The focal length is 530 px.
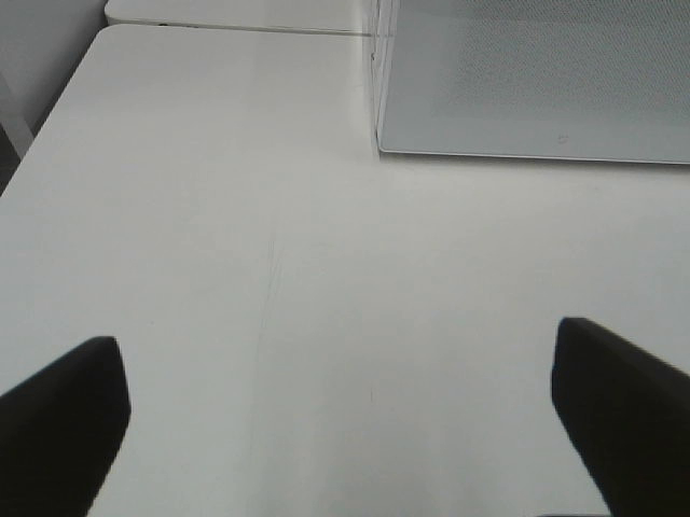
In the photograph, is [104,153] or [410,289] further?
[104,153]

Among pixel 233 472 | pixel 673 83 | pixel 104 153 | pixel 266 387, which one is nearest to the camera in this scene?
pixel 233 472

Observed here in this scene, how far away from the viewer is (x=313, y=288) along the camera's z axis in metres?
0.433

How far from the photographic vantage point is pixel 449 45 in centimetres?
43.9

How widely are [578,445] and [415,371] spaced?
0.280 metres

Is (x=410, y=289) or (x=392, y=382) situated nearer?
(x=392, y=382)

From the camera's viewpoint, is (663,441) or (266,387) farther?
(266,387)

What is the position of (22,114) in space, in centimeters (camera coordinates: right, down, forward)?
(-33.8, -12.7, 56.6)

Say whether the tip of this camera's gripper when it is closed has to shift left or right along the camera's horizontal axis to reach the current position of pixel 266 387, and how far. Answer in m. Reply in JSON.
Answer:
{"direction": "left", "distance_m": 0.054}

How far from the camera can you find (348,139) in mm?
560

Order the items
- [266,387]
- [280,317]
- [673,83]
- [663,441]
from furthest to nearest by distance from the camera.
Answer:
1. [673,83]
2. [280,317]
3. [266,387]
4. [663,441]

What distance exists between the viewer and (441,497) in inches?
13.04

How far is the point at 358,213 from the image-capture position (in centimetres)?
49.0

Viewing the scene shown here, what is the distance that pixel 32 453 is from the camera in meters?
0.087

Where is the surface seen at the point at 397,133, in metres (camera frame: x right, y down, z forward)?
(0.052, -0.098, 0.509)

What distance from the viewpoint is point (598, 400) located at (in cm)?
10.4

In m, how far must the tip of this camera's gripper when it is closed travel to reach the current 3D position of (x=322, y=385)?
0.268

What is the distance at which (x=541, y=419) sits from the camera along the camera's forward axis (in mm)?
367

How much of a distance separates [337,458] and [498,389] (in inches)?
4.88

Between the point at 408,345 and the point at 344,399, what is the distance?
2.55 inches

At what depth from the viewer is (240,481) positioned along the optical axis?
33.3 cm

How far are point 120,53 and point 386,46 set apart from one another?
0.364 metres

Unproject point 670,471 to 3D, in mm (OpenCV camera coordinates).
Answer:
(51, 37, 84)

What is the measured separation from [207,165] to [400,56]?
213 millimetres

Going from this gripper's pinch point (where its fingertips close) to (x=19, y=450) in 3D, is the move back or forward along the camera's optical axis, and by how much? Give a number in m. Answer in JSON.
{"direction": "back", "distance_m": 0.037}

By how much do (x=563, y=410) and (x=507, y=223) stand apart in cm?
38.2

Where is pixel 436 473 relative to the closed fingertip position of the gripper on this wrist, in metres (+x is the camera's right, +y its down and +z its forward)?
(0.059, 0.120, 0.220)
